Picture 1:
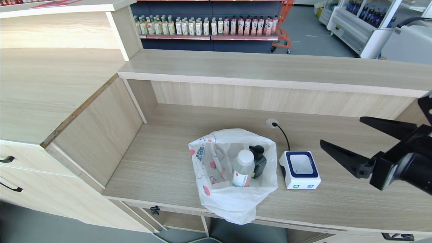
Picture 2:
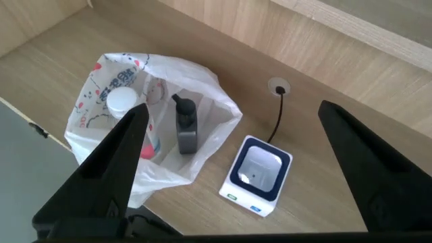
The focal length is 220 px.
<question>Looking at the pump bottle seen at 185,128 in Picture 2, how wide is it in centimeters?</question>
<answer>3.4 cm.</answer>
